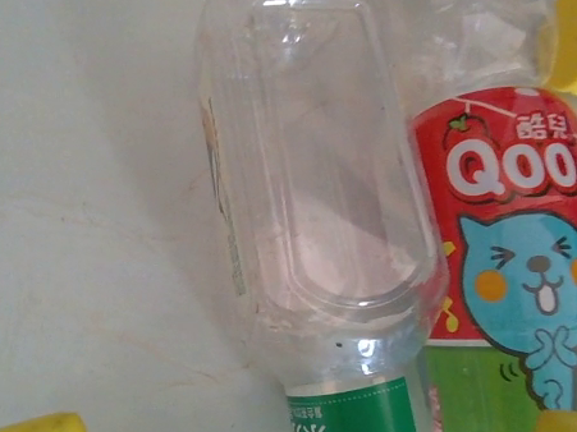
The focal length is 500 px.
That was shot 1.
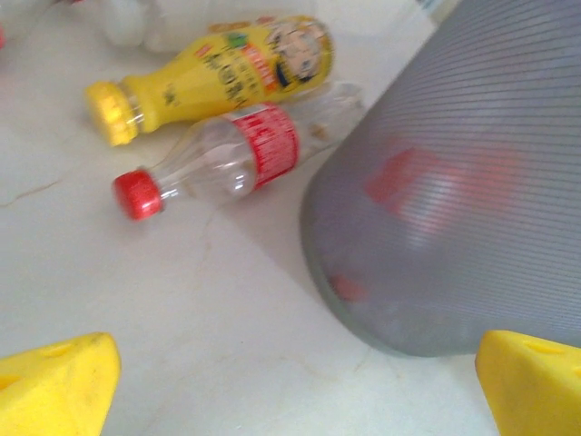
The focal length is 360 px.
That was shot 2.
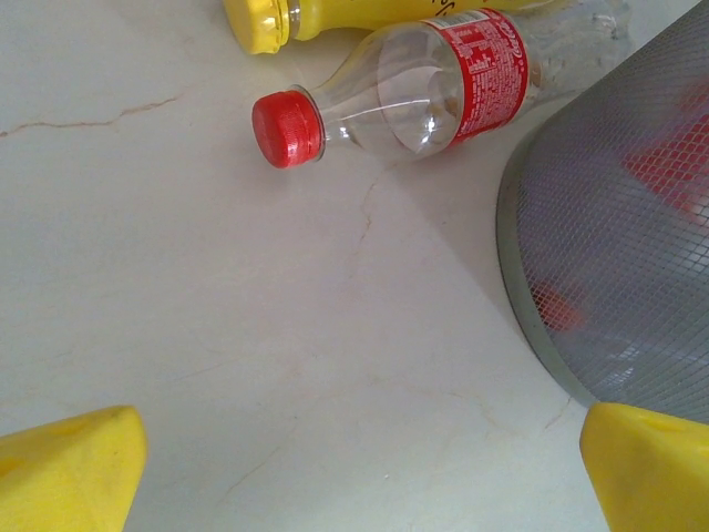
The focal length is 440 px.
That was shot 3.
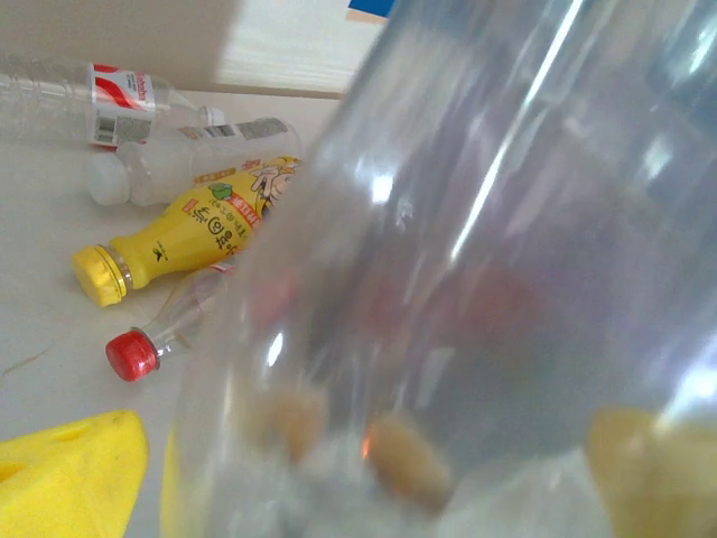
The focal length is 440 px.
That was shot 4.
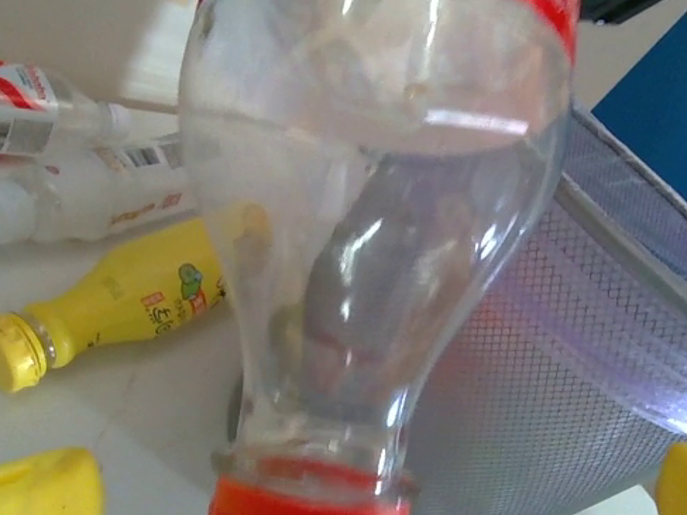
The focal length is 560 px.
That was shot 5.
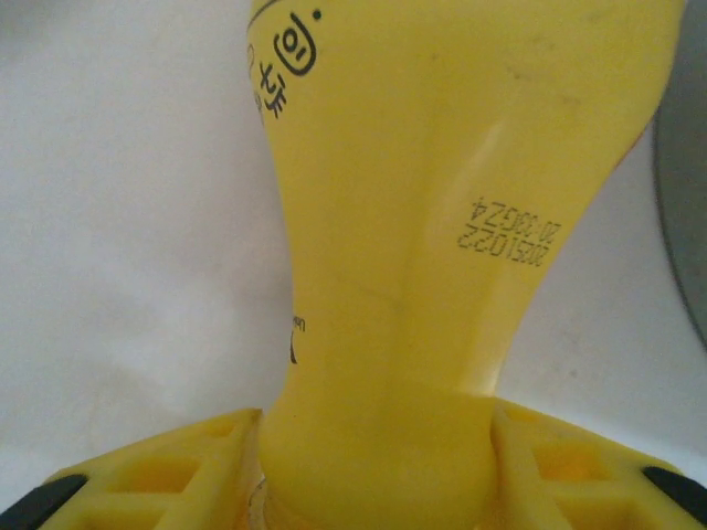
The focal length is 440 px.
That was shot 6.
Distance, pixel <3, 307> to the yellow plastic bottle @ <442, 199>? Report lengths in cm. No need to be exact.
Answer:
10
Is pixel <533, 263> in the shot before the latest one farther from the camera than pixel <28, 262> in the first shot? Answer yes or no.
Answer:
Yes
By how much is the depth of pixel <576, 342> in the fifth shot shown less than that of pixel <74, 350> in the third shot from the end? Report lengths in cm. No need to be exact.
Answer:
8
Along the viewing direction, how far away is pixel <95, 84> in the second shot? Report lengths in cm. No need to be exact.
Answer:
24
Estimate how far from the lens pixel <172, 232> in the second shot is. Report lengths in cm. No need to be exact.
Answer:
26
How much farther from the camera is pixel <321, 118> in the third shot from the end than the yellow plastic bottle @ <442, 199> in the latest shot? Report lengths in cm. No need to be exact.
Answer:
57
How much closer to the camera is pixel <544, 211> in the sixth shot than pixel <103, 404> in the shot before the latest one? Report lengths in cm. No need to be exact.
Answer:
28
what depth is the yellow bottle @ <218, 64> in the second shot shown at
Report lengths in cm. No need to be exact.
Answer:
26
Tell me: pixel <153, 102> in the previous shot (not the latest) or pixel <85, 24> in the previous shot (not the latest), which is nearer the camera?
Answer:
pixel <85, 24> in the previous shot (not the latest)
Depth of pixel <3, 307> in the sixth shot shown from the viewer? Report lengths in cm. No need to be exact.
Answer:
10
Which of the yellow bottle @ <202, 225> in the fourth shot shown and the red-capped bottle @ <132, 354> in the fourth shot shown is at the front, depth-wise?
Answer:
red-capped bottle
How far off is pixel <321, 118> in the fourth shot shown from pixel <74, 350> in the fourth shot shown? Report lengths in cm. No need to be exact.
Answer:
46
